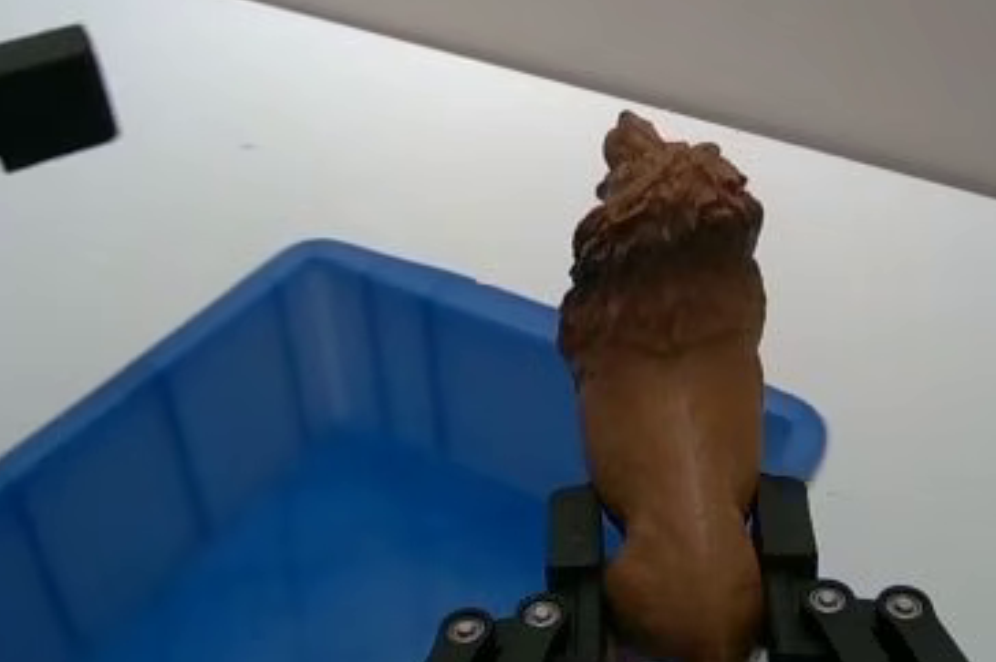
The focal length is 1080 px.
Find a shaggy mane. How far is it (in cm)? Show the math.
Location: (671, 209)
Edges: (662, 140), (662, 351)
Apparent span = 351 - 140 = 211 px
True span: about 3.3 cm
Depth = focal length * true span / apparent span = 1080 * 3.3 / 211 = 16.9 cm
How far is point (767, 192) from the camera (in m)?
0.496
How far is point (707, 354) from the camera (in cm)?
16.9
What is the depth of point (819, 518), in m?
0.351
